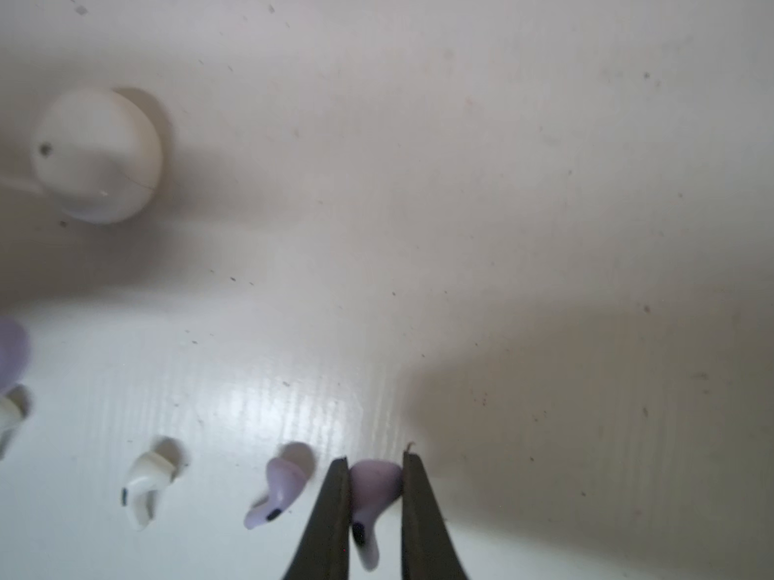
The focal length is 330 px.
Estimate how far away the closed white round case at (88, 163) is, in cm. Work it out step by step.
True span ≈ 4.8 cm
Edges: (52, 200), (142, 111)
Span in pixels = √((142 − 52)² + (200 − 111)²) = 127 px
Depth = focal length × true span / span in pixels = 330 × 4.8 / 127 = 12.5 cm
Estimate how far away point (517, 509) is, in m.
0.123
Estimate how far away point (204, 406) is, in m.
0.138
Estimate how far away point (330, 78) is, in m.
0.135
